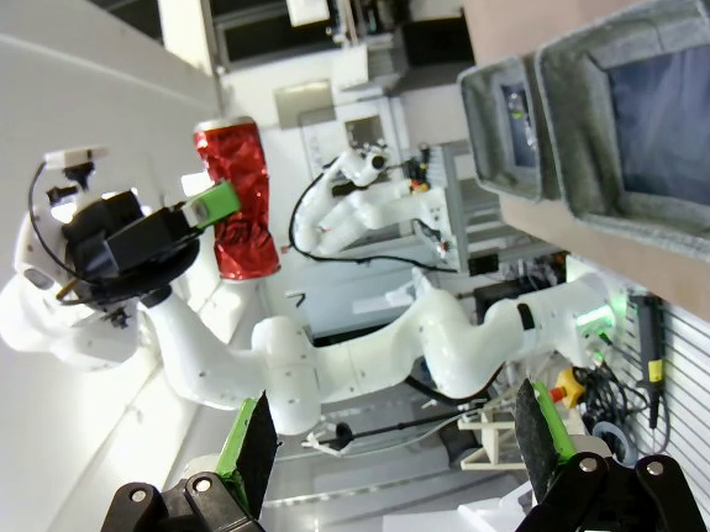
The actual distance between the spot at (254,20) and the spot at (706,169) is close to 6.28 metres.
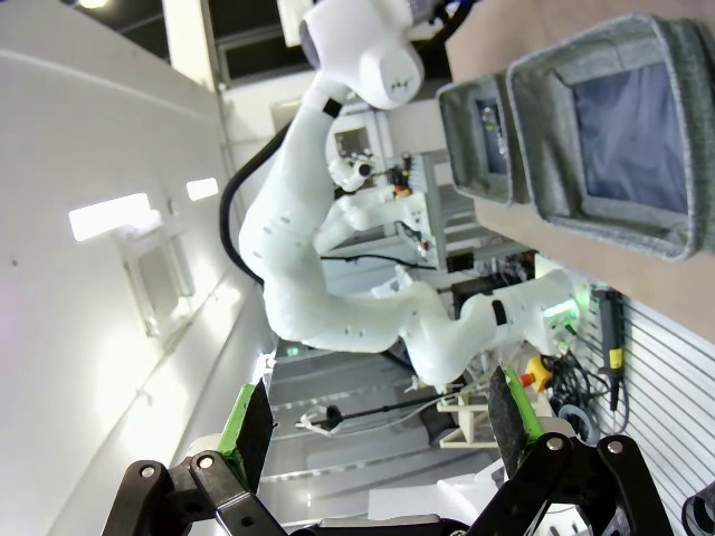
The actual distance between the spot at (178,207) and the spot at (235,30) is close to 3.59 metres.
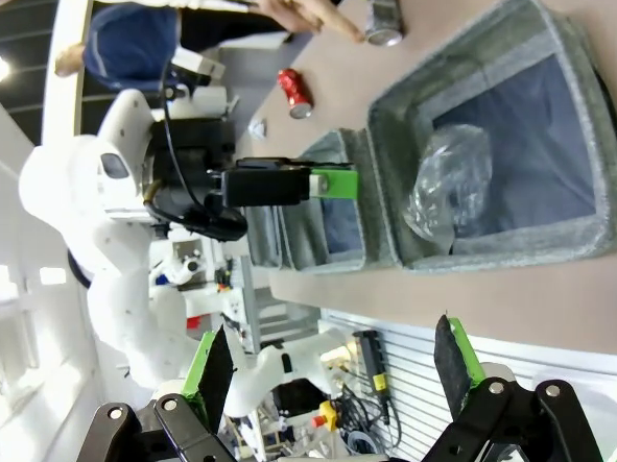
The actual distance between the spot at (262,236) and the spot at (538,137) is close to 0.91 metres.
